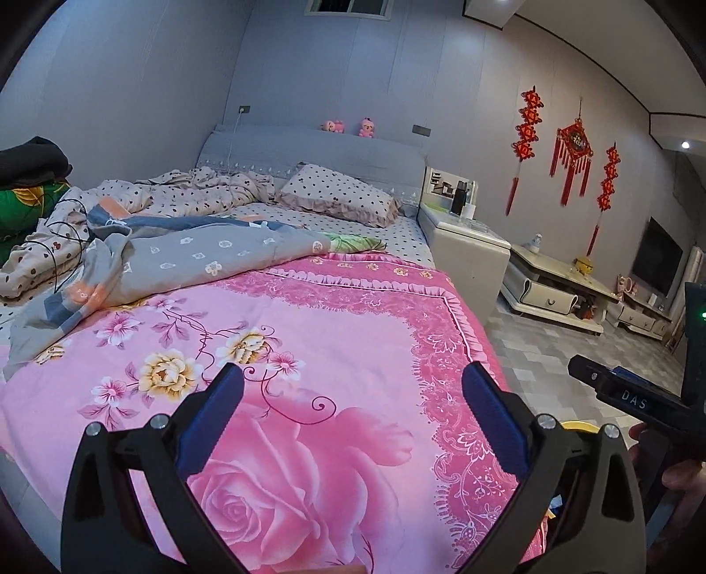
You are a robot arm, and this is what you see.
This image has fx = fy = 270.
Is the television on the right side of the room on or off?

Off

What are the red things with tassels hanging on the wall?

They are red hanging wall decorations in a Chinese knot style.

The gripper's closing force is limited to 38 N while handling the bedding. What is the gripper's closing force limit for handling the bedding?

The closing force limit is 38 N.

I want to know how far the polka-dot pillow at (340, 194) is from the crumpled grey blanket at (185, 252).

about 1.207m

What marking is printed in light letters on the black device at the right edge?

The letters DAS

